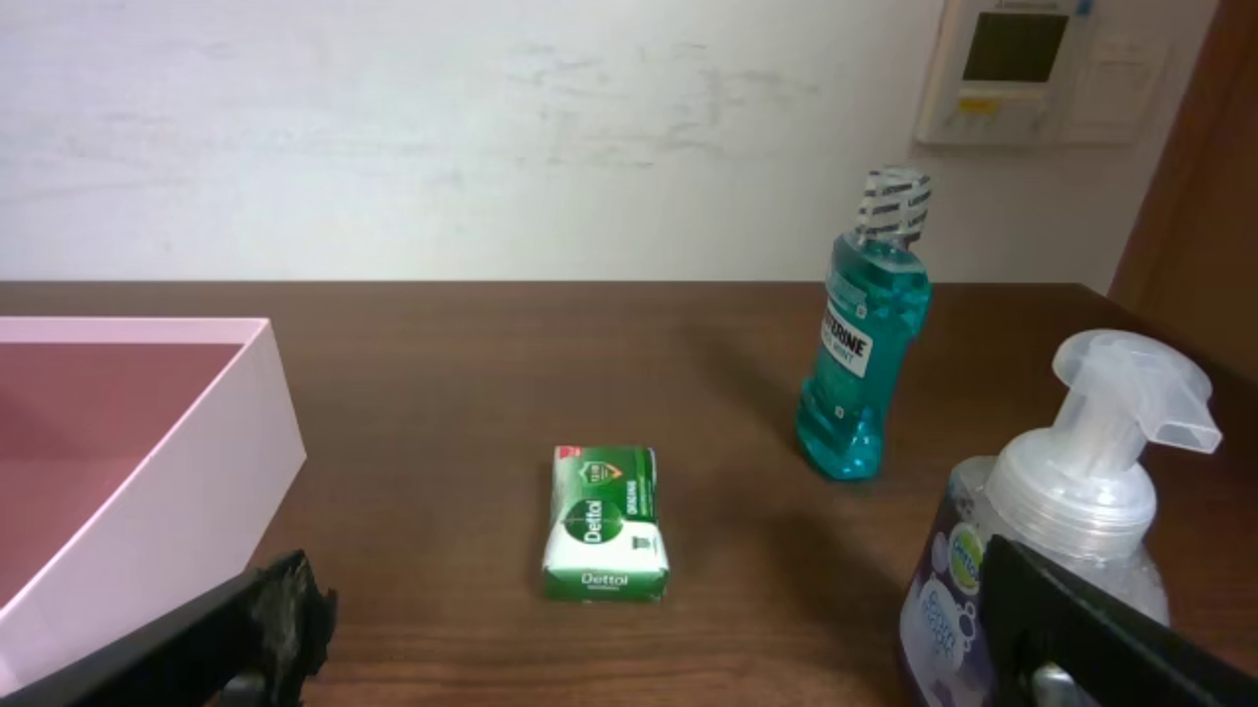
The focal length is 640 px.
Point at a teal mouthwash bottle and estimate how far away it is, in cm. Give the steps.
Position in the image: (875, 281)
Edges: (837, 477), (904, 170)
Apparent span = sqrt((904 - 837)^2 + (477 - 170)^2) = 314 px
Physical span ≈ 17.5 cm
Depth = focal length * physical span / apparent span = 640 * 17.5 / 314 = 35.7 cm
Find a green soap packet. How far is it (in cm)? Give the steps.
Position in the image: (604, 562)
Edges: (551, 523), (657, 523)
Apparent span = 657 - 551 = 106 px
Physical span ≈ 5.0 cm
Depth = focal length * physical span / apparent span = 640 * 5.0 / 106 = 30.2 cm
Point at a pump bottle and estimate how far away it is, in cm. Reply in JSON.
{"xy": [1064, 497], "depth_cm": 19.2}
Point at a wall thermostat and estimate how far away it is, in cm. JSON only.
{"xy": [1011, 40], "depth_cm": 54.6}
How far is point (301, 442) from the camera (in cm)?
37.7
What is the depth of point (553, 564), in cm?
28.5
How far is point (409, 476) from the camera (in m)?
0.37
